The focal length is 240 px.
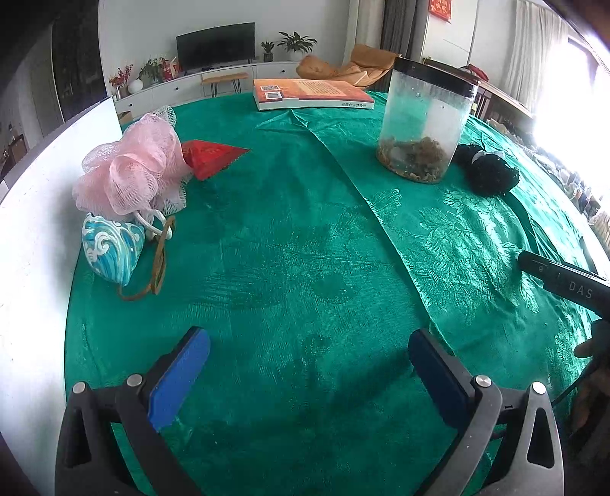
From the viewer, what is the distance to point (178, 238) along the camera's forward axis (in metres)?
0.15

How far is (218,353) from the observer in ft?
0.34

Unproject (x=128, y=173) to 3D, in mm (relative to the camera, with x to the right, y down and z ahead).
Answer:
(-112, -55, 106)

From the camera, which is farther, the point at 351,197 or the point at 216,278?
the point at 351,197

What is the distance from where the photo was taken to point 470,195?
0.20 m

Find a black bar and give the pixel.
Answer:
(564, 280)

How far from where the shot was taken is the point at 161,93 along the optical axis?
1673 mm

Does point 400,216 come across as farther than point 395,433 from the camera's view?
Yes

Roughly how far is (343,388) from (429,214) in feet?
0.50

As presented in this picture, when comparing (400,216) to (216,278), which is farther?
(400,216)

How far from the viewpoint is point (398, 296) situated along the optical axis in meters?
0.13

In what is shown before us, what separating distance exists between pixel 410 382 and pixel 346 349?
38 millimetres

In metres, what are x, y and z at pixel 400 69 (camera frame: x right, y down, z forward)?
(0.079, -0.165, 0.139)

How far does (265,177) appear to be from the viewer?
19.2cm

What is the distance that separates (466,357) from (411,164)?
17.5 cm

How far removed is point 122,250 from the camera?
109mm

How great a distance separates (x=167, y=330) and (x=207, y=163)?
0.362 ft

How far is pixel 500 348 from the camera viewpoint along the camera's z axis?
0.348ft
